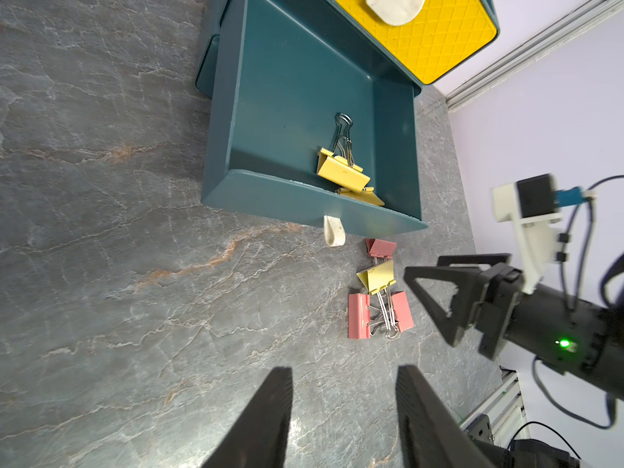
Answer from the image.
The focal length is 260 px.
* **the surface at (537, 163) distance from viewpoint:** 570 millimeters
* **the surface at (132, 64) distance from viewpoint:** 254 millimeters
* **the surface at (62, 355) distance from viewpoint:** 192 millimeters
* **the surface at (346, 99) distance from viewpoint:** 287 millimeters
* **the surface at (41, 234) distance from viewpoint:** 199 millimeters
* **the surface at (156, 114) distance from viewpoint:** 257 millimeters
